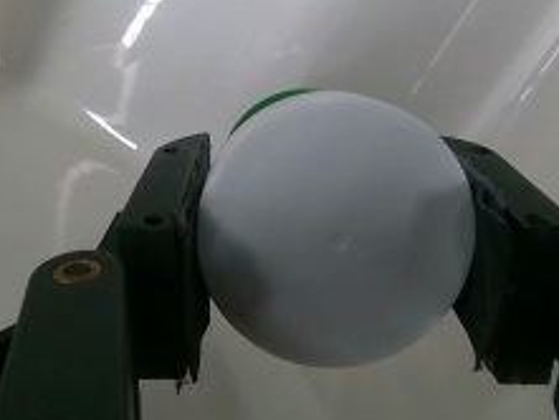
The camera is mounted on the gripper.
Prompt: camera to the white ball @ (335, 231) longer than camera to the spot at pixel (140, 107)?
Response: No

Prompt: Which one is deeper in the image, the spot at pixel (67, 335) or the spot at pixel (403, 54)?
Response: Looks like the spot at pixel (403, 54).

Prompt: Give the depth of the spot at pixel (175, 246) relative to the camera. Measure in centimeters.
Response: About 7.7 centimetres.

Prompt: Could you estimate how far the spot at pixel (92, 168) is from the camera (centimeters)?
Response: The camera is 17.7 centimetres from the spot at pixel (92, 168).

Prompt: Could you check if the spot at pixel (532, 24) is closer to the camera than 6.8 centimetres?
Response: No

Prompt: Please report the distance between the lens and the spot at pixel (489, 236). Measure in centimeters.
Response: 8.5 centimetres, roughly.

